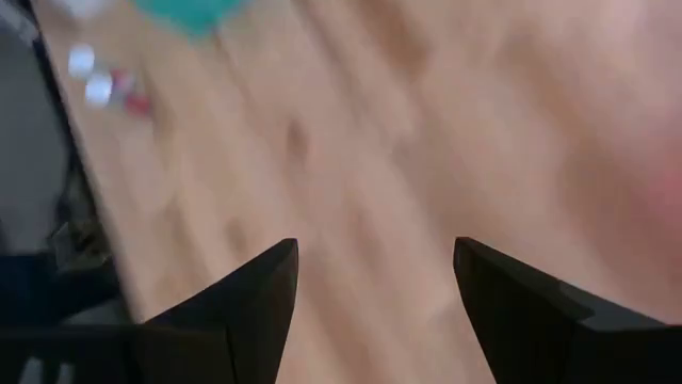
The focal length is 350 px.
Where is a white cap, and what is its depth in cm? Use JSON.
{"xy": [100, 81], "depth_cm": 34.4}
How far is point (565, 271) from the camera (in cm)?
26.9
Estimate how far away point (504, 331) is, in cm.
7.8
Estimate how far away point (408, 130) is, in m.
0.31
